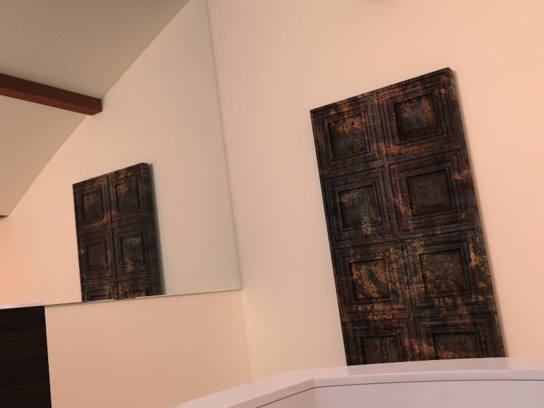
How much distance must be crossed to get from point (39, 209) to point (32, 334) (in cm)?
64

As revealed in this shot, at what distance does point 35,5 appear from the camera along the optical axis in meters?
2.27

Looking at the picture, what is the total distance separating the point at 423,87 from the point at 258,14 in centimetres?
105

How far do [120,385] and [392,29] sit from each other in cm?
187

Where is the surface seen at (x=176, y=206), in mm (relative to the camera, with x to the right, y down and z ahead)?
(-433, 14, 2645)

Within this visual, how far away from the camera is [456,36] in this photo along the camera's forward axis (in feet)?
7.92

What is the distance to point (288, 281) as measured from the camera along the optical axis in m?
2.76

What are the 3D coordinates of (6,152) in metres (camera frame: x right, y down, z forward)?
(-0.92, -0.18, 2.00)

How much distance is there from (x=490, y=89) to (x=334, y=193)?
756mm

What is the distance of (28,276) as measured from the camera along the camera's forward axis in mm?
1969

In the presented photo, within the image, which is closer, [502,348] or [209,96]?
[502,348]

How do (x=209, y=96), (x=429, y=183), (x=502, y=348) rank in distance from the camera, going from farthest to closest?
1. (x=209, y=96)
2. (x=429, y=183)
3. (x=502, y=348)

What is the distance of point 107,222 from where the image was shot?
7.53 ft

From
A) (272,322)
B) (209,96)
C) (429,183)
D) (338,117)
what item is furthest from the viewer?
(209,96)

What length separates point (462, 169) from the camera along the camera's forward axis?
2.28m

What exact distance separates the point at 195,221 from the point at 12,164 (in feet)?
3.02

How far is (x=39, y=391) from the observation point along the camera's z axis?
154cm

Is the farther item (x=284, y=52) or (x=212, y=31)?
(x=212, y=31)

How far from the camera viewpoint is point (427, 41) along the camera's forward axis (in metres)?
2.48

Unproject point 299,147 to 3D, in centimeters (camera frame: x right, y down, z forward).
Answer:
(13, -27, 278)

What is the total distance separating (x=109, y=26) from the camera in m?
2.57

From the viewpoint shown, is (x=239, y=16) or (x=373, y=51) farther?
(x=239, y=16)

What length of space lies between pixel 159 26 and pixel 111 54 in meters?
0.41
